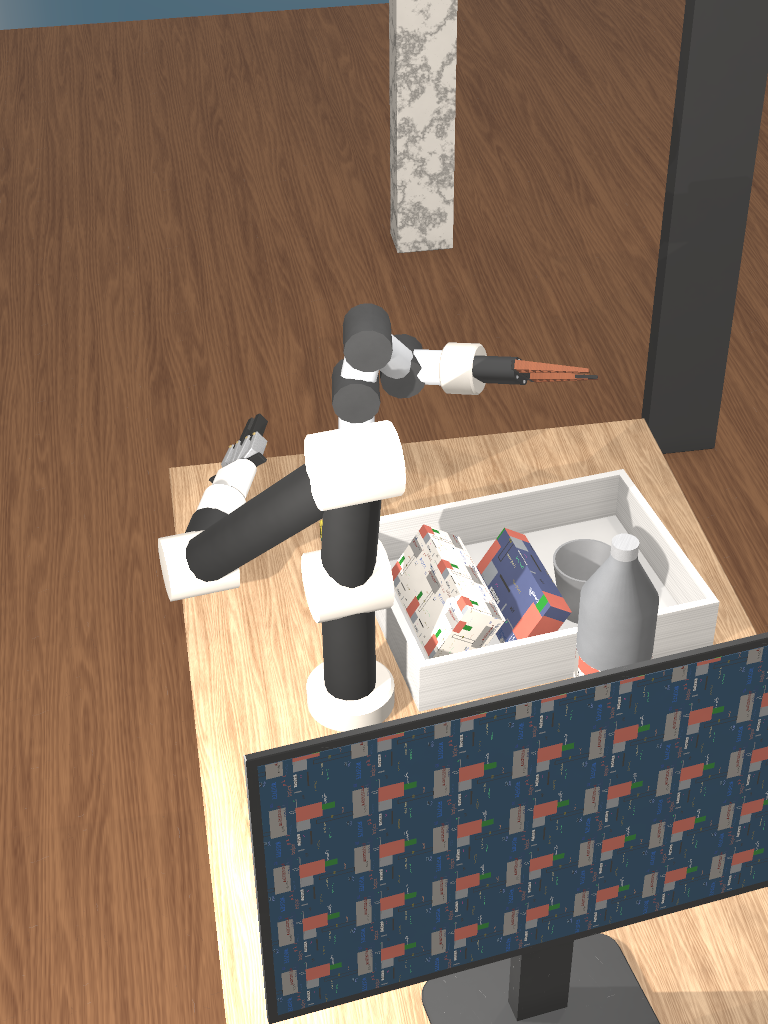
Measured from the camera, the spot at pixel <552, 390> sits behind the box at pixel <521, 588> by 1.96 metres.
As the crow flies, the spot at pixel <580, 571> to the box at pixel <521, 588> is 0.13 metres.
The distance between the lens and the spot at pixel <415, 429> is 3.89 metres.
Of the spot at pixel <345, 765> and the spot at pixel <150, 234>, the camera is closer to the spot at pixel <345, 765>.
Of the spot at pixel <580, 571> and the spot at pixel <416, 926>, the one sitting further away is the spot at pixel <580, 571>.
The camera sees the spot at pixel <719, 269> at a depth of 3.51 metres.
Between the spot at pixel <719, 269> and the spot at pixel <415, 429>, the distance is 0.83 metres.
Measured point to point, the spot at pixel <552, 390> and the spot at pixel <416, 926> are 2.67 metres apart.
